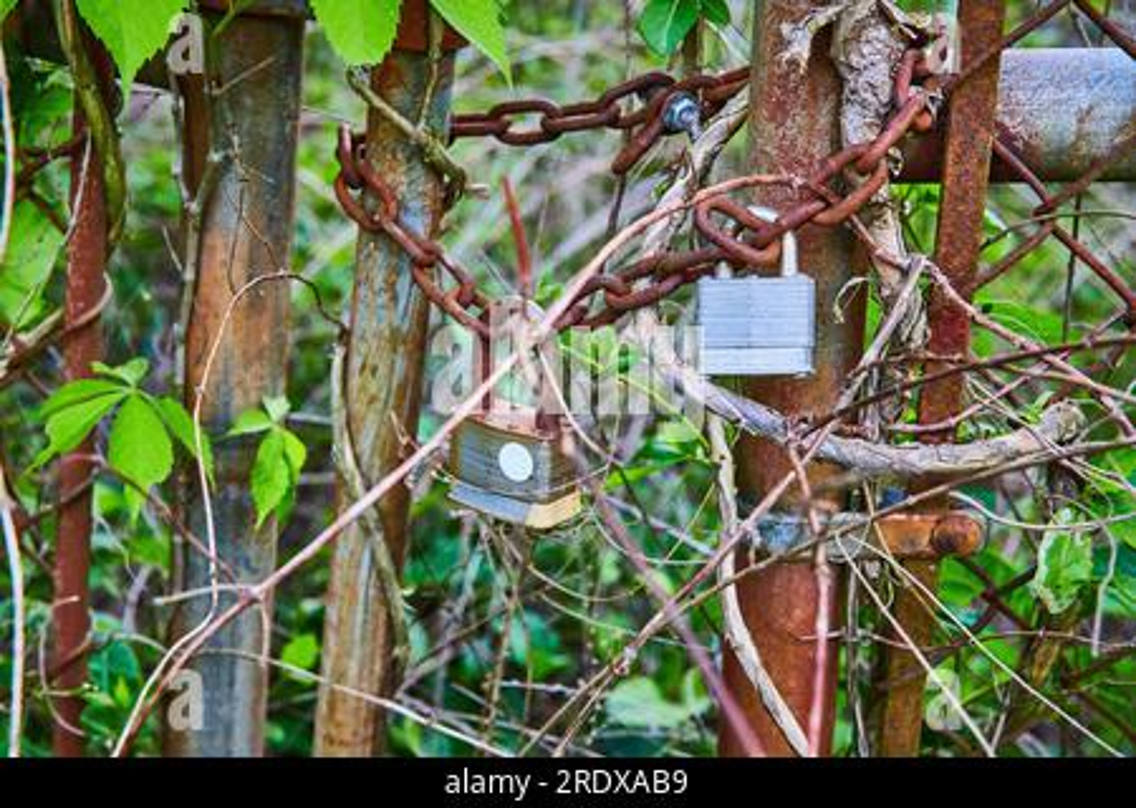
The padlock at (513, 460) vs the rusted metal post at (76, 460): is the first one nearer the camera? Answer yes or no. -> yes
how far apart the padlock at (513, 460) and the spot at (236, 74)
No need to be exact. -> 0.23 m
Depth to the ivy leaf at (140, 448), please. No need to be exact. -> 0.93 m
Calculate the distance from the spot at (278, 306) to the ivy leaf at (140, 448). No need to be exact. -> 0.10 m
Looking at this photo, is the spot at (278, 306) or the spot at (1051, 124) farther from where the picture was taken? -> the spot at (278, 306)
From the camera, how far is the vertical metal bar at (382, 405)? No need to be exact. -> 0.94 m
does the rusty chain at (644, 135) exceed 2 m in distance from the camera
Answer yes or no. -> no
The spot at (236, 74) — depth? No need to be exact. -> 0.95 m
